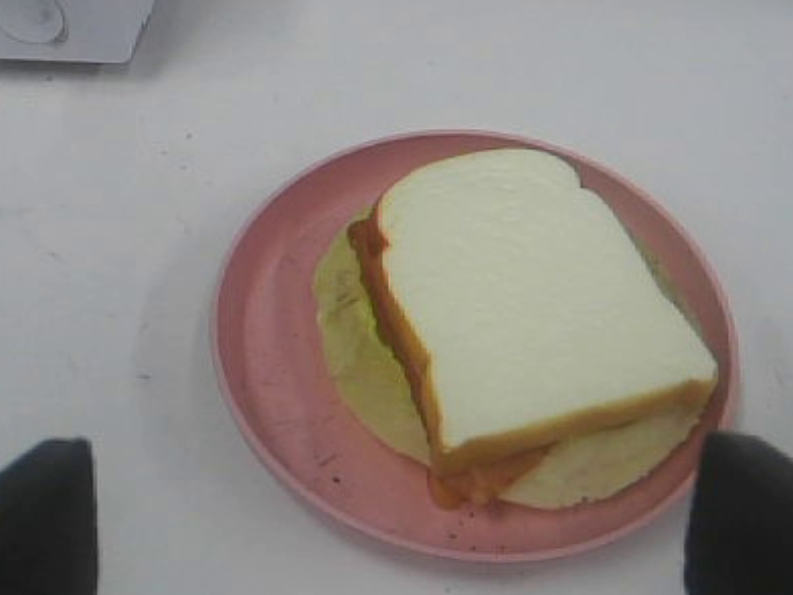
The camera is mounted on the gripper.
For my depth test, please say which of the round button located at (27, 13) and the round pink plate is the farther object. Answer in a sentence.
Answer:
Of the round button located at (27, 13) and the round pink plate, the one sitting further away is the round button.
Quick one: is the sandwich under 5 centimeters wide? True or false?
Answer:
False.
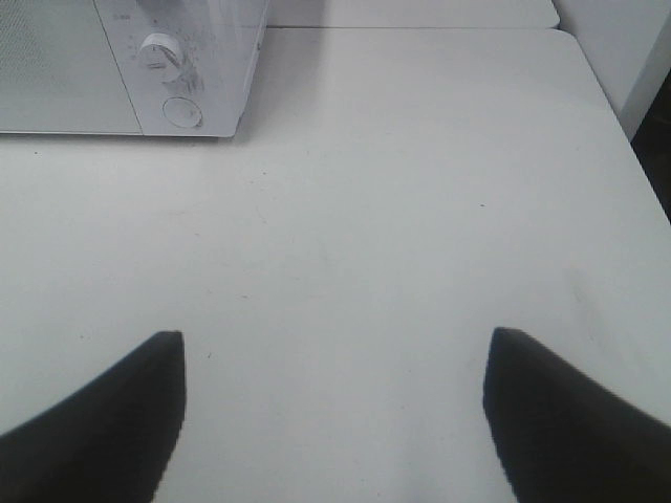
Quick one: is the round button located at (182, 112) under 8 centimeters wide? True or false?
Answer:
True.
